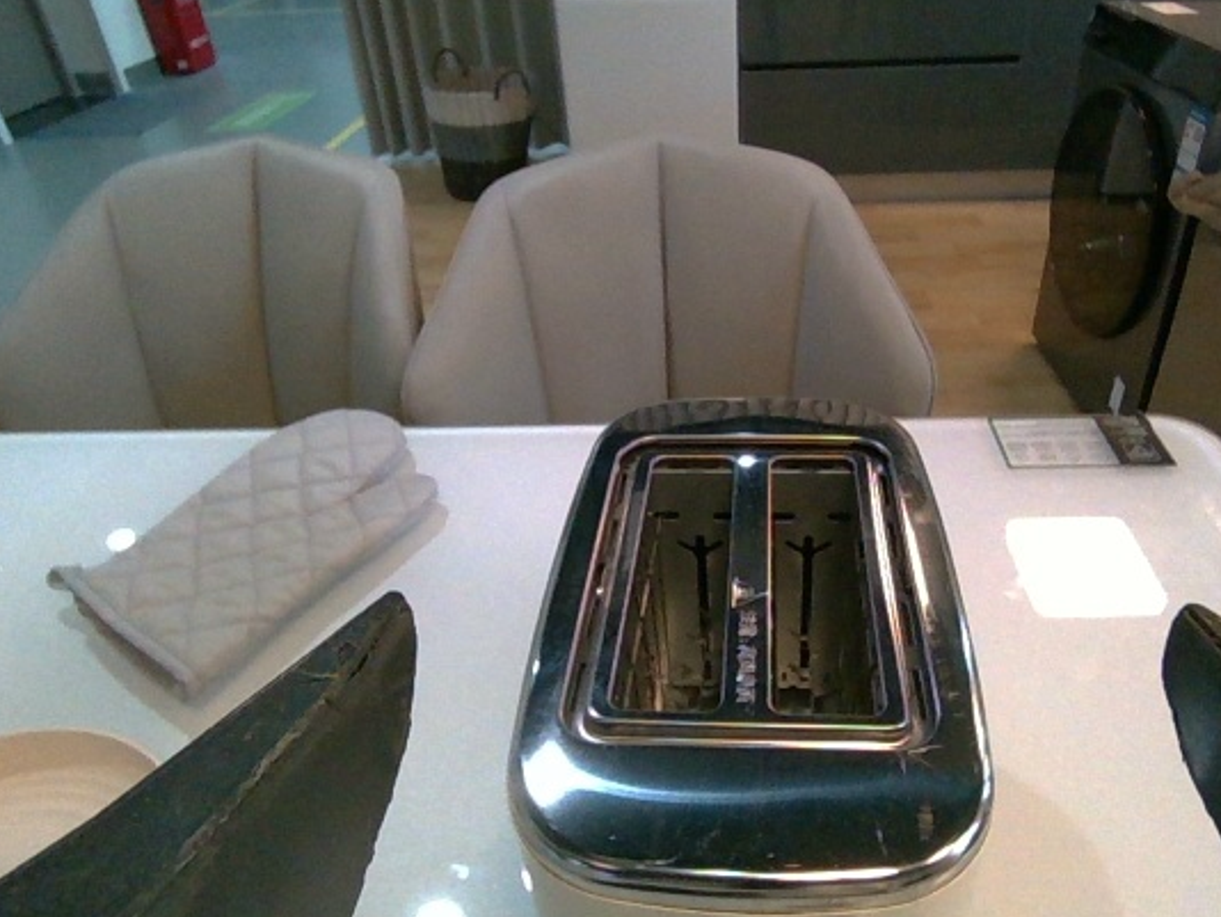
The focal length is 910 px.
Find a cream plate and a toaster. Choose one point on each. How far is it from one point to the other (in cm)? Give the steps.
Cream plate: at (51, 776), depth ~ 47.5 cm
Toaster: at (751, 769), depth ~ 26.9 cm
Difference across the image ~ 37.0 cm
Depth difference = 47.5 - 26.9 = 20.6 cm
Total distance = sqrt(difference across the image**2 + depth difference**2) = sqrt(37.0**2 + 20.6**2) = 42.3 cm
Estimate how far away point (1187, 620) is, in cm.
9.7
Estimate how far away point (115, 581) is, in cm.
56.6
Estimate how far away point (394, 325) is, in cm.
87.2
